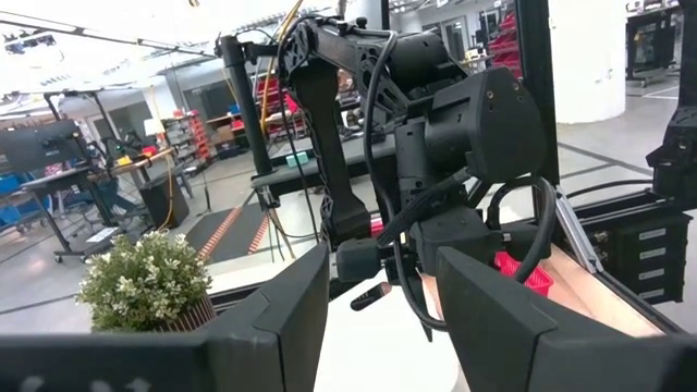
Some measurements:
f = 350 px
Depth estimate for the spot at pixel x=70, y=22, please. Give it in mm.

3872 mm

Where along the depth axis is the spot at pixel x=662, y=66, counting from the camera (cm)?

405.4 cm

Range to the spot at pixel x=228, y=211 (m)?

4.025 m

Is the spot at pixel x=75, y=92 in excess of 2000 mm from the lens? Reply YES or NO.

YES

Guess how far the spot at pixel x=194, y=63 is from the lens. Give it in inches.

186.2 in

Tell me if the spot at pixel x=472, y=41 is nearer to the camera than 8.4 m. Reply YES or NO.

YES

